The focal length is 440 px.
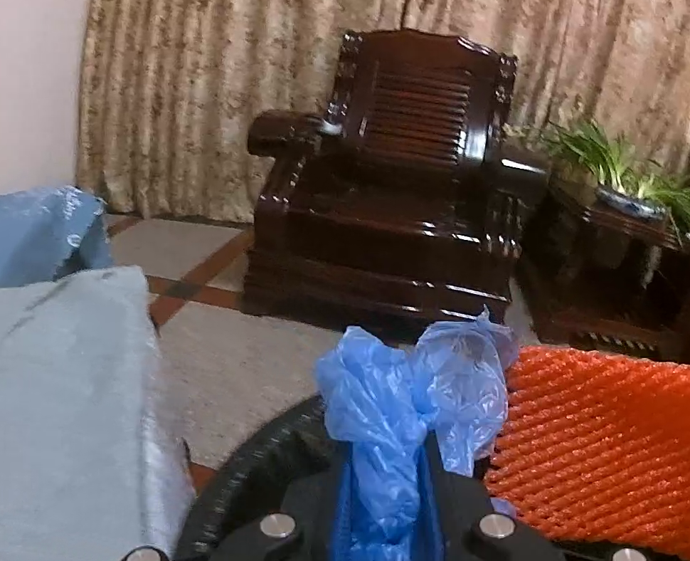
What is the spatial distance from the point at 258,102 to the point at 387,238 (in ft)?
3.934

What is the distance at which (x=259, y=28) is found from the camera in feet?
5.994

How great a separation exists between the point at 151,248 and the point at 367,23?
1.353 meters

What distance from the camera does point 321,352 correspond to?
1240 millimetres

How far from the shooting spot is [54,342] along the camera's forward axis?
0.338 m

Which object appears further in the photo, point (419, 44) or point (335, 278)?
point (419, 44)

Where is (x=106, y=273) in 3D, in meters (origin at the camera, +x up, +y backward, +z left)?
(0.016, -0.453, 0.275)

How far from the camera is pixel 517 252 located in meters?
1.147

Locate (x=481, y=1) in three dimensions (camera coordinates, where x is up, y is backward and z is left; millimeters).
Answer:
(1228, -1547, -539)

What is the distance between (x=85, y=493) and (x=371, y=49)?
1798 mm

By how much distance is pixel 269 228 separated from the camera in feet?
4.184

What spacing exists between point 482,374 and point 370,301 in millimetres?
1136

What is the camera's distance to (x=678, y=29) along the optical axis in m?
1.311

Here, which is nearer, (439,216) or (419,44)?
(439,216)

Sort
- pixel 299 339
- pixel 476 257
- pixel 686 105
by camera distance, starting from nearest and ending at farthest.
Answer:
pixel 476 257, pixel 299 339, pixel 686 105

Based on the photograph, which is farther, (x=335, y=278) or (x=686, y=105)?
(x=686, y=105)

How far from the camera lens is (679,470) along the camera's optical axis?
135mm

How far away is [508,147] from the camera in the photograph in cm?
113.4

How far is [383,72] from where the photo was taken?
164.3cm

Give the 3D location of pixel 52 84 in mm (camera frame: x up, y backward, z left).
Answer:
(1119, -1825, 1600)

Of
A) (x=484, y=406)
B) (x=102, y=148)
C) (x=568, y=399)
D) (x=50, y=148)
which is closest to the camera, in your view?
(x=484, y=406)

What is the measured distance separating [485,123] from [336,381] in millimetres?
1688

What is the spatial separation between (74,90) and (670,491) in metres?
2.824
